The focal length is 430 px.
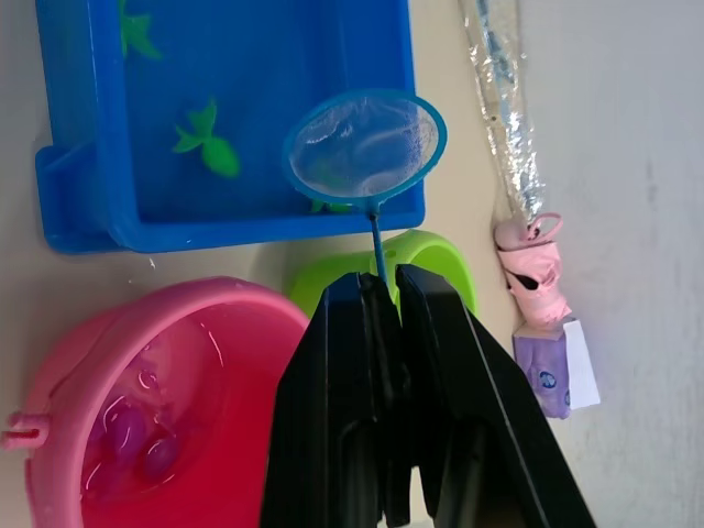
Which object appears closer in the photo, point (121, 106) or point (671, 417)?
point (121, 106)

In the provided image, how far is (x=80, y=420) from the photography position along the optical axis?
11.6cm

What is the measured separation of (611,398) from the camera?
2.166 feet

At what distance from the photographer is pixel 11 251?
163 mm

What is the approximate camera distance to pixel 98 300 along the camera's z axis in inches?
7.26

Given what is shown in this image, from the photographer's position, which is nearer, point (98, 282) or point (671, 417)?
point (98, 282)

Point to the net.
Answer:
(364, 147)

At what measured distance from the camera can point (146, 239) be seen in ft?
0.492

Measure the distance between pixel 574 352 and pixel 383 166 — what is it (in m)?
0.485

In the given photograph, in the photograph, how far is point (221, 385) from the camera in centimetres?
21.2

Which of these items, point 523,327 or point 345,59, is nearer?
point 345,59

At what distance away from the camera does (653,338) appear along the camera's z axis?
617 mm

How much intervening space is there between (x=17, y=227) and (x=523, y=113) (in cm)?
55.0

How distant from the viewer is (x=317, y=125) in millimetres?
206

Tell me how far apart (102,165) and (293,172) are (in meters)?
0.076

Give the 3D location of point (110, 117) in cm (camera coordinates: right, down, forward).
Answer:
(-8.0, -4.7, 14.0)

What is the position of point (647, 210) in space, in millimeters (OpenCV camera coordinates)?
(413, -68, 601)

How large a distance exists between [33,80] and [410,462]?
0.199 metres
